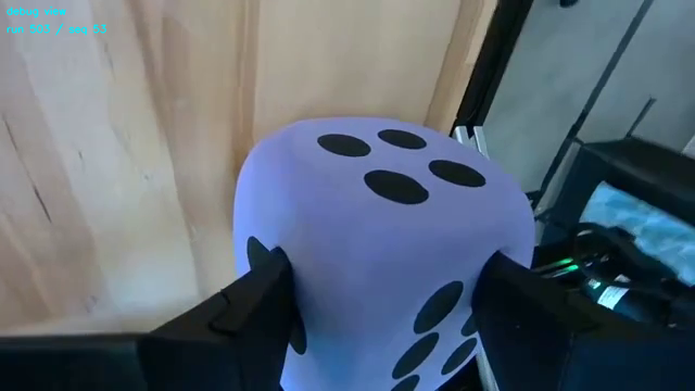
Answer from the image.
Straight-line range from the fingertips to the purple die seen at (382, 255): 3.6 centimeters.
